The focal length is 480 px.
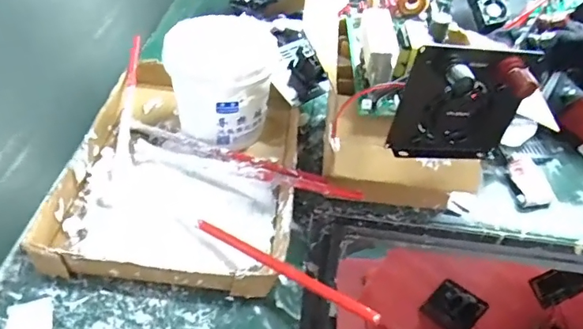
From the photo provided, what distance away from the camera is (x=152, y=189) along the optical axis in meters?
0.529

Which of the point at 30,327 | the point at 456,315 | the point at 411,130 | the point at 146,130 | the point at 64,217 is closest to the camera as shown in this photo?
the point at 411,130

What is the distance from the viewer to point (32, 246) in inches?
17.02

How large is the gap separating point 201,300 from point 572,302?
87.2 cm

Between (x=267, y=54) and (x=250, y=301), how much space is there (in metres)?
0.272

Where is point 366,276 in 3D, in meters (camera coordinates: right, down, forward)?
(0.161, 0.238, 1.026)

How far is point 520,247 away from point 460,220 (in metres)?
0.072

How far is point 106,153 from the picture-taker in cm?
56.8

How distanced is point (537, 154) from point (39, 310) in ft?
1.908

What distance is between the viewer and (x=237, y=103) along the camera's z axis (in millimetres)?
533

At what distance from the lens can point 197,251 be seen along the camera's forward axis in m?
0.482

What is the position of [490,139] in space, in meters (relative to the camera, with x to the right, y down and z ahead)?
(0.163, -0.020, 0.396)

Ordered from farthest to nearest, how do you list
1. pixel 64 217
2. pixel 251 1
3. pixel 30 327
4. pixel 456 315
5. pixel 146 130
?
pixel 456 315
pixel 251 1
pixel 146 130
pixel 64 217
pixel 30 327

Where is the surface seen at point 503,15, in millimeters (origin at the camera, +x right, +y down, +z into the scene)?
(324, -227, 735)

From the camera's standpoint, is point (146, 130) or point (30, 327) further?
point (146, 130)

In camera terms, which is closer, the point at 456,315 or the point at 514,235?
the point at 514,235

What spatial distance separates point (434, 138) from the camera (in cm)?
38.2

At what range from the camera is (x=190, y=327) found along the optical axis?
429 millimetres

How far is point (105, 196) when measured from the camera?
1.703 feet

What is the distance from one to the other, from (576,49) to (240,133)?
0.451m

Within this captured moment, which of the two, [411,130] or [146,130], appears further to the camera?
[146,130]

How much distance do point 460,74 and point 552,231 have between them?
0.337m

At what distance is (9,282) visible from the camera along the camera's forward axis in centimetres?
44.9
